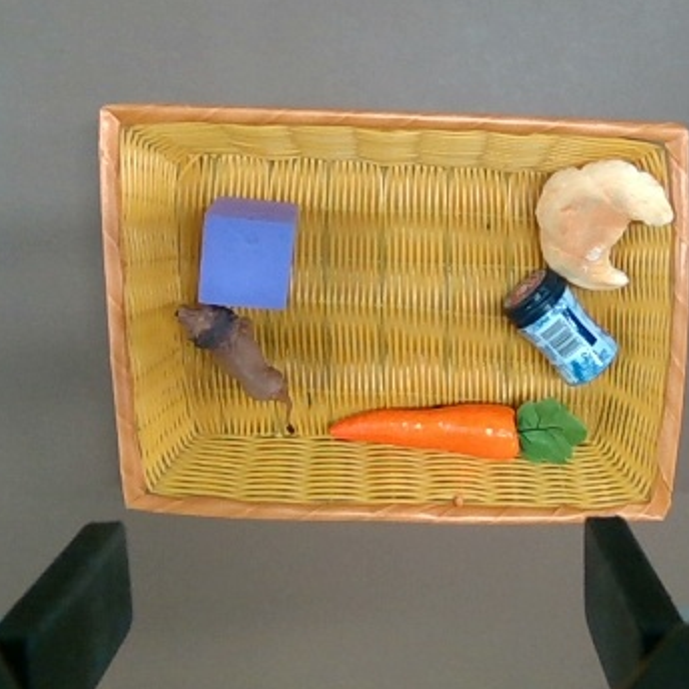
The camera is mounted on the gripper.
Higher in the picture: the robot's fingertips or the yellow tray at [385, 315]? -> the yellow tray at [385, 315]
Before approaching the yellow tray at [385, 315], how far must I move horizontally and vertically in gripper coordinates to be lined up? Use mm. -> 5 millimetres left / 41 millimetres down
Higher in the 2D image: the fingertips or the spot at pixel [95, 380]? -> the spot at pixel [95, 380]
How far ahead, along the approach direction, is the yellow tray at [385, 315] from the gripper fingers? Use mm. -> approx. 426 millimetres
